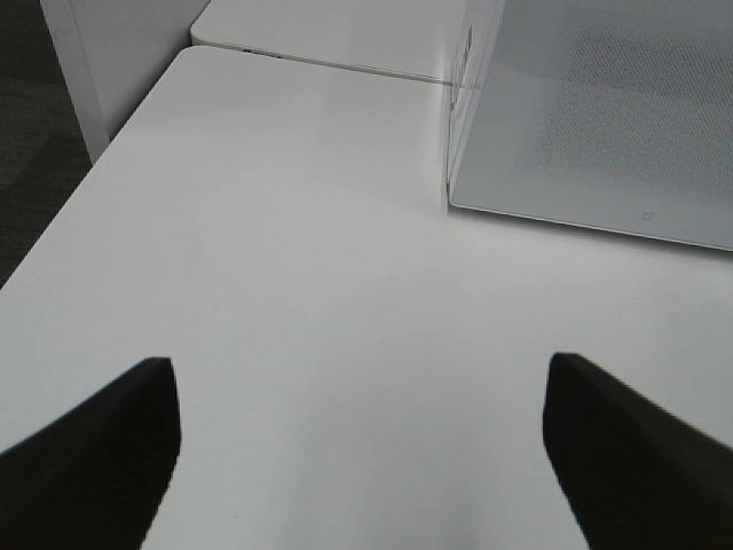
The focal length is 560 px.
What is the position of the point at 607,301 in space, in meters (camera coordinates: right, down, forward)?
(0.205, 0.044, 0.480)

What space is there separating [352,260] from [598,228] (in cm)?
22.7

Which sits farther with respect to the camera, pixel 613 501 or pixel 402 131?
pixel 402 131

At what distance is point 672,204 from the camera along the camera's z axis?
0.48m

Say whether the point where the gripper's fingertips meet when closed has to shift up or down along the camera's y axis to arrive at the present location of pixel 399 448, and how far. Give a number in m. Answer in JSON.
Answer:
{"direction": "down", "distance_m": 0.102}

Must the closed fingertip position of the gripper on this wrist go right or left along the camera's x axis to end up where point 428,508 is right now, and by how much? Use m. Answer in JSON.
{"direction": "right", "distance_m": 0.041}

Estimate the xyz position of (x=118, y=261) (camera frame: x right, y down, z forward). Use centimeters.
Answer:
(-20.3, 1.0, 47.0)

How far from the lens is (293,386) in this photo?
406 millimetres

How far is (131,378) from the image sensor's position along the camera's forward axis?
104 mm

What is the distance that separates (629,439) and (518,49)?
0.36 meters

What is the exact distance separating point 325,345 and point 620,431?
0.35 metres

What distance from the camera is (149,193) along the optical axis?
52.7 cm

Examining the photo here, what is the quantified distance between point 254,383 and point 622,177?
0.34m

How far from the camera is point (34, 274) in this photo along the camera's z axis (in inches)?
17.89

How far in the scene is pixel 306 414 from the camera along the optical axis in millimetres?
393

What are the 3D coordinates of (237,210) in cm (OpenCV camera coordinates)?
(-11.7, -3.7, 52.1)

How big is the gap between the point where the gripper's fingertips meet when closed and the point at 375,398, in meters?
0.29

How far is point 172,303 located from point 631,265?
0.40m

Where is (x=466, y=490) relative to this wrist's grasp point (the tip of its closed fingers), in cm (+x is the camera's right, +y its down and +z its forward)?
(6.6, 12.3, 24.5)

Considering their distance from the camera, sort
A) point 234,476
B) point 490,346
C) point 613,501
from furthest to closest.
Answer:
1. point 490,346
2. point 234,476
3. point 613,501

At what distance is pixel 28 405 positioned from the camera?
381 millimetres

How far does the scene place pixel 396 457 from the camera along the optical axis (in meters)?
0.38

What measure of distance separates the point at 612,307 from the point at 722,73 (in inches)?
7.60

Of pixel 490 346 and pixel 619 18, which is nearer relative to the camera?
pixel 619 18

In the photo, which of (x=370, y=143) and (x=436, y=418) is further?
(x=370, y=143)

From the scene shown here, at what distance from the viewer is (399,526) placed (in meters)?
0.35

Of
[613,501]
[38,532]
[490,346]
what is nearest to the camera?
[38,532]
